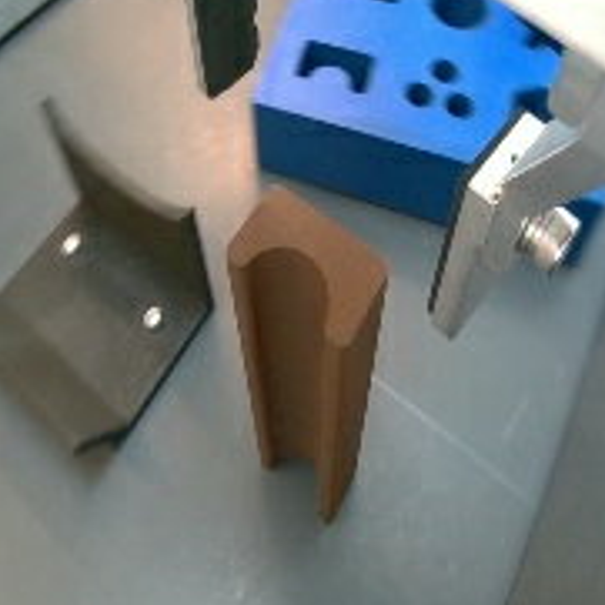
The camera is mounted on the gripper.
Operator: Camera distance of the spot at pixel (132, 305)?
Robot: 332 mm.
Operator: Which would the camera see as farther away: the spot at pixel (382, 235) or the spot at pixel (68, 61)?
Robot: The spot at pixel (68, 61).
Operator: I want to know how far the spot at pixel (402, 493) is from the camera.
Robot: 289 mm.
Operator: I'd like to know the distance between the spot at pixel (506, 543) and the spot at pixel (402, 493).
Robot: 56 mm.
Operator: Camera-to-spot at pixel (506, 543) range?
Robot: 278 mm.
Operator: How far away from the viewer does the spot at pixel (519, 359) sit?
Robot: 320 mm.
